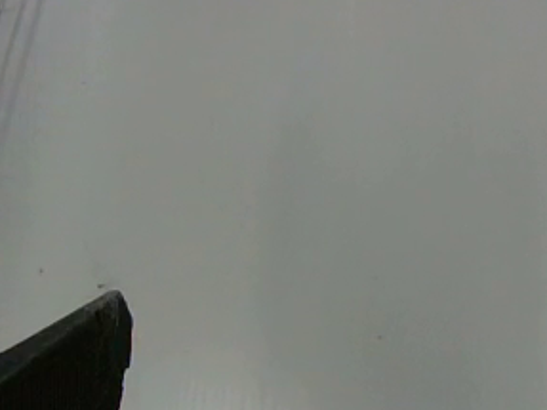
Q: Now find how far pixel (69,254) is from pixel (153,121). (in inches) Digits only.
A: 4.1
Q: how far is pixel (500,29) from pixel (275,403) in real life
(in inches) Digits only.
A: 10.7
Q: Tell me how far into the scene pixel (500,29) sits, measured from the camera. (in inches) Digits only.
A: 18.5
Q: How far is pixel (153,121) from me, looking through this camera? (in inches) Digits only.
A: 20.3
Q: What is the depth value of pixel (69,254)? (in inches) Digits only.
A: 19.6
